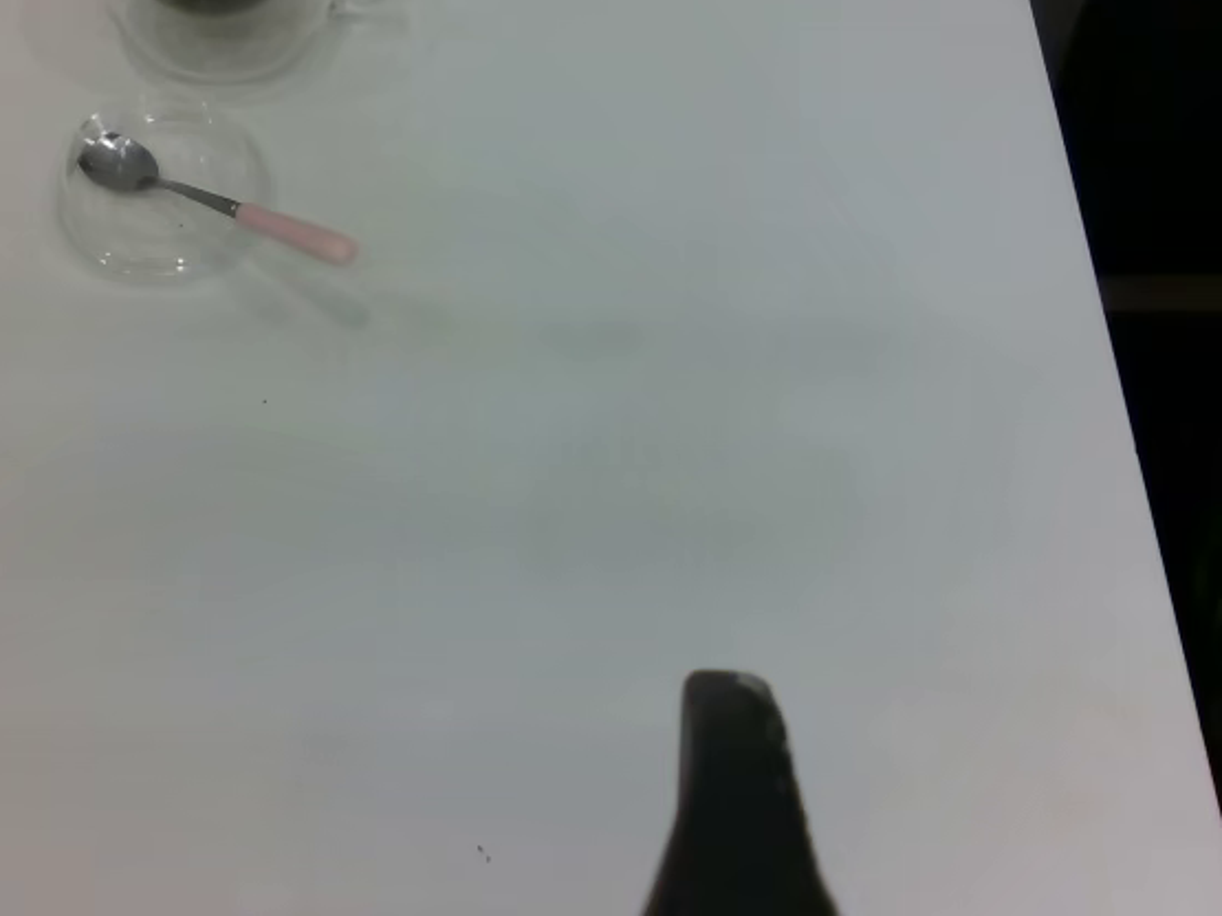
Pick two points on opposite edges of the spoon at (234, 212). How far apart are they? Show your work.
Physical size: about 12.4 cm
Endpoints: (82, 147), (349, 262)
Size in pixels = sqrt((349 - 82)^2 + (262 - 147)^2) = 291 px
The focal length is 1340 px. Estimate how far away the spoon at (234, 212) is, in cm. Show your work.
Distance = focal length * physical size / size in pixels = 1340 * 12.4 / 291 = 57.1 cm
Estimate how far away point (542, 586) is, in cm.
48.8
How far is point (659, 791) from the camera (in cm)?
45.5
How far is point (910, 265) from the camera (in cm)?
56.4
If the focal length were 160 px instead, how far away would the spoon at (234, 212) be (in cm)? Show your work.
Distance = focal length * physical size / size in pixels = 160 * 12.4 / 291 = 6.8 cm
